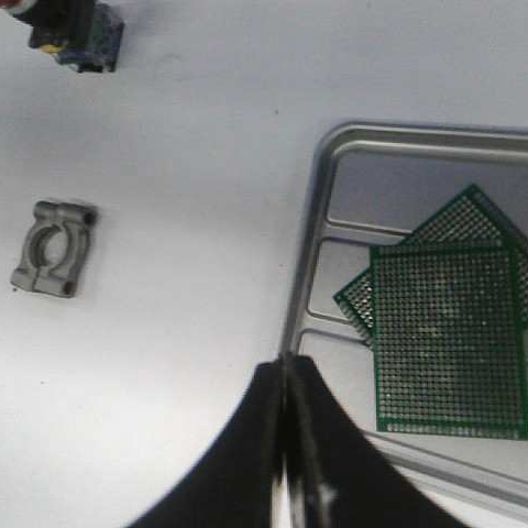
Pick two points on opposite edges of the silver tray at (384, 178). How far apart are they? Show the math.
Actual size: about 15.1 cm
Edge pixels: (453, 494), (473, 131)
Size in the image = sqrt((473 - 453)^2 + (494 - 131)^2) = 364 px
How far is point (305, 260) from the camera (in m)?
0.259
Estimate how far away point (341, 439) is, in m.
0.081
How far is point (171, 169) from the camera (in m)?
0.303
